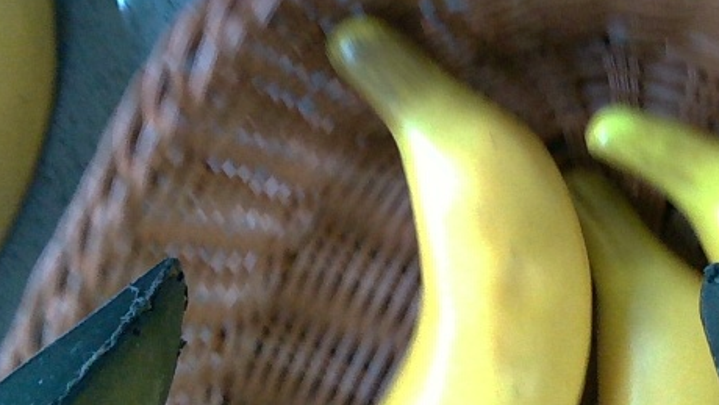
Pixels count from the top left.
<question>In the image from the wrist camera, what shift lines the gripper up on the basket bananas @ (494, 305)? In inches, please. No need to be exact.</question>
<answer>Right 1 inch; down 1 inch.</answer>
